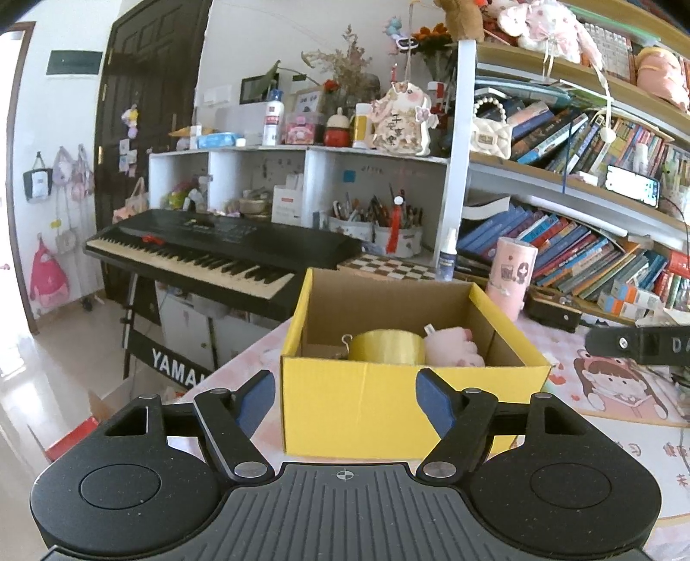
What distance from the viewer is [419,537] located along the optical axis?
4.2 cm

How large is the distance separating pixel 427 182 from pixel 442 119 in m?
0.289

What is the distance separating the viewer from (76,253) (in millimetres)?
1674

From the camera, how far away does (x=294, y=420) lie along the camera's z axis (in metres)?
0.256

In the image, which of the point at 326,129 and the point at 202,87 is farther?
the point at 202,87

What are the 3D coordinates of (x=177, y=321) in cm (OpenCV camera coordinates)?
(-74.2, 10.4, 126.8)

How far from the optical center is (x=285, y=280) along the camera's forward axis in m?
0.645

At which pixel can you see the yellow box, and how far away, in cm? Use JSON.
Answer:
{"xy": [367, 406], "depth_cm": 24.9}

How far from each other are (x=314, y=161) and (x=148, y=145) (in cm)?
119.0

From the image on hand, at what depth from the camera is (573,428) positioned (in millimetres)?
67

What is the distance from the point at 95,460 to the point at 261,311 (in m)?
0.546

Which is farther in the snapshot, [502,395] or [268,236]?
[268,236]

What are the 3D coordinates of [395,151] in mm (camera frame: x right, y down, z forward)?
(109, -330, 671)

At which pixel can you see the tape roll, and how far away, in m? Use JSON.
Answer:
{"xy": [386, 348], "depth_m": 0.327}

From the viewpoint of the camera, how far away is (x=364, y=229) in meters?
0.929

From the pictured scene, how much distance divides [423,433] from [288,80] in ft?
3.966

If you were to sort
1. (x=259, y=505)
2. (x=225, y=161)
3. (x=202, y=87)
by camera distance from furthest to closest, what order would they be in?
1. (x=202, y=87)
2. (x=225, y=161)
3. (x=259, y=505)

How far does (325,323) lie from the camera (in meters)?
0.449

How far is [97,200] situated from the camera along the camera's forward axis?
5.637 feet
